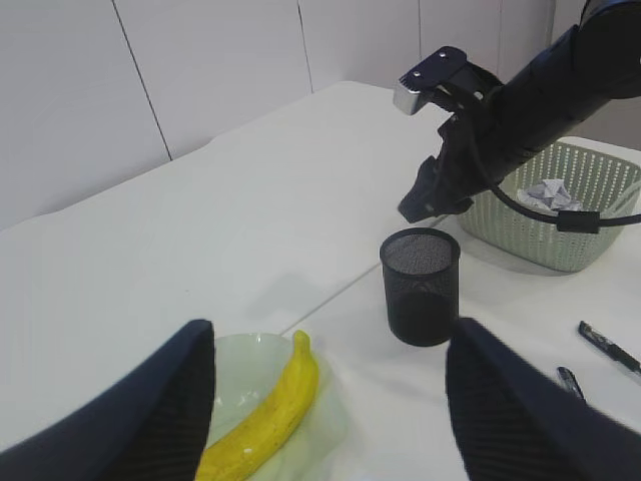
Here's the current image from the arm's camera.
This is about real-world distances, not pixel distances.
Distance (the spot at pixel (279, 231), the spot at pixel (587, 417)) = 68.1 centimetres
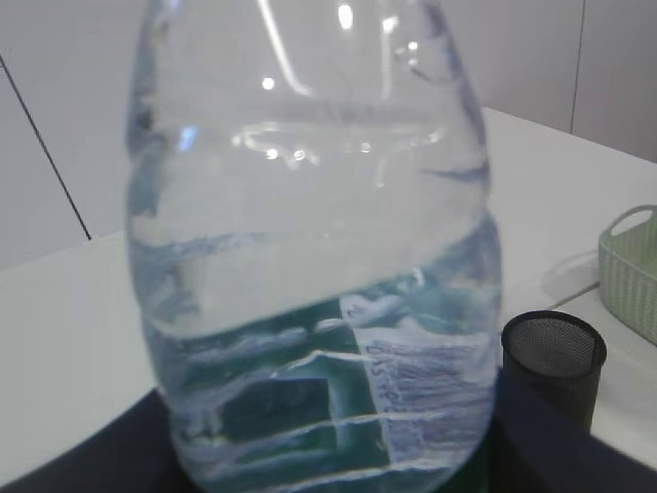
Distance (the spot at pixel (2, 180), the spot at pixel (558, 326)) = 83.6 centimetres
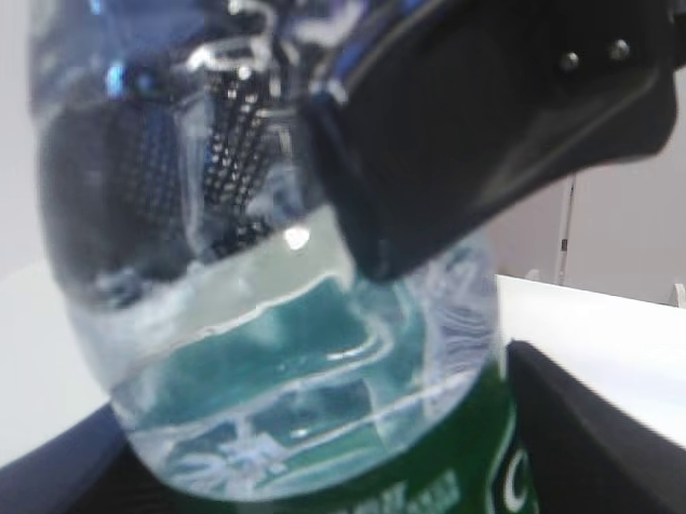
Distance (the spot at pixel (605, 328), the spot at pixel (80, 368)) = 66.6 centimetres
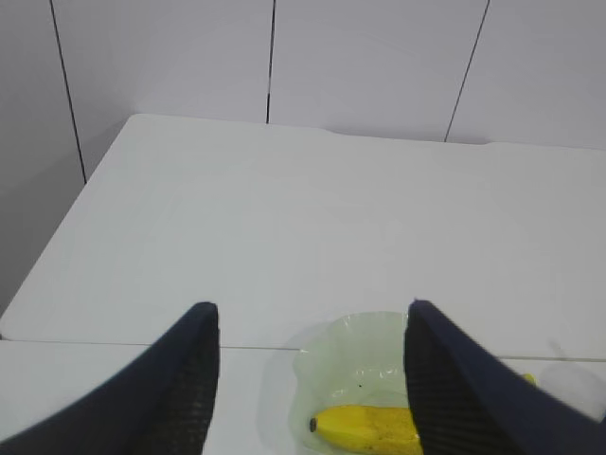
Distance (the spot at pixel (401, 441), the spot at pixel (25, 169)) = 95.2 centimetres
